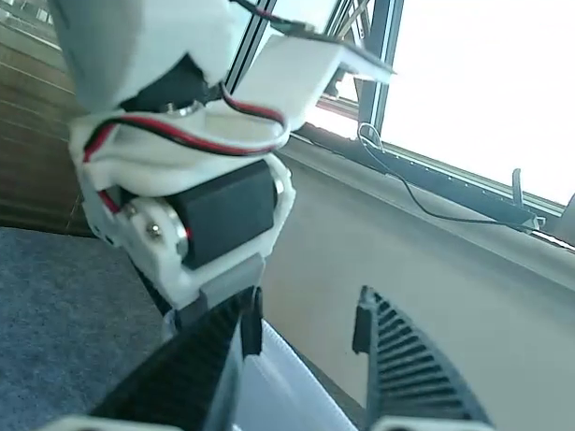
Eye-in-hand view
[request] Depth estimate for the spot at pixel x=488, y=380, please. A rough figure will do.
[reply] Roughly 42 cm.
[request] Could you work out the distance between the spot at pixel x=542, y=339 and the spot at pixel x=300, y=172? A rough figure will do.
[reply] Roughly 34 cm.
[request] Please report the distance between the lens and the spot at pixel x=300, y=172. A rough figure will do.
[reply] Roughly 59 cm.
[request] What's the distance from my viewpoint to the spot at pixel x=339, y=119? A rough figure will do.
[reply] Roughly 110 cm.
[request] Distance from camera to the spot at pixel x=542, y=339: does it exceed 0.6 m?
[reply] No.
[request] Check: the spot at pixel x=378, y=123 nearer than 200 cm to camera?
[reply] Yes.
